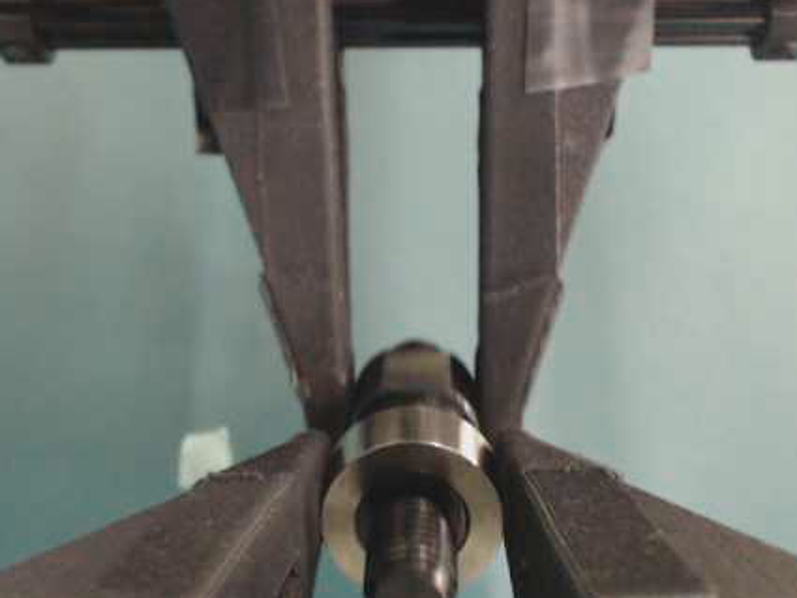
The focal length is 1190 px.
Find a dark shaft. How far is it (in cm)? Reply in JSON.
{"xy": [411, 559], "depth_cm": 15.1}
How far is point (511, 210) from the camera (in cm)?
17.2
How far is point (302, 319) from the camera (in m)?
0.174
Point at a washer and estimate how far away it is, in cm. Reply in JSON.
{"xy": [351, 505], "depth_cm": 16.3}
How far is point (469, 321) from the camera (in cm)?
31.4
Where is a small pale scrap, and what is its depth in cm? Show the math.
Position in the image: (205, 454)
Endpoints: (177, 463), (232, 452)
Size in pixels = √((232 − 177)² + (463 − 452)²) = 56 px
Physical size ≈ 1.3 cm
Distance from the camera = focal length × physical size ÷ size in pixels = 1190 × 1.3 ÷ 56 = 27.6 cm
